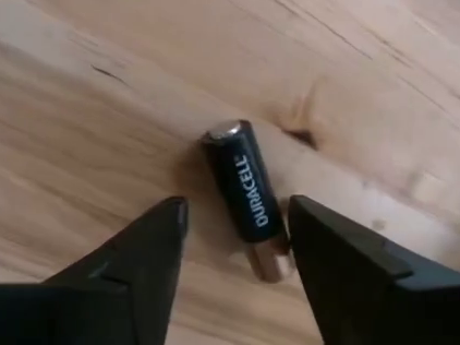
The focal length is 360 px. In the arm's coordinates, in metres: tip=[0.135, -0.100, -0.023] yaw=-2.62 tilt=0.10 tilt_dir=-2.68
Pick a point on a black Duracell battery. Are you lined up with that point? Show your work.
Black Duracell battery: pixel (245, 198)
Spot straight below the gripper: (237, 210)
Error right in the image ~ 0.000 m
Error up in the image ~ 0.009 m
Image right, in the arm's axes = (cos(yaw), sin(yaw)) = (cos(-2.62), sin(-2.62)) = (-0.867, -0.498)
Image up, in the arm's axes = (-sin(yaw), cos(yaw)) = (0.498, -0.867)
Move = error right * image right + error up * image up = 0.000 * (-0.867, -0.498) + 0.009 * (0.498, -0.867) = (0.004, -0.008) m
Target = tip + move = (0.135, -0.100) + (0.004, -0.008) = (0.139, -0.108) m
Length of the move = sqrt(0.004**2 + (-0.008)**2) = 0.009 m
Lined up (within 0.02 m)? 0.009 < 0.02, so yes
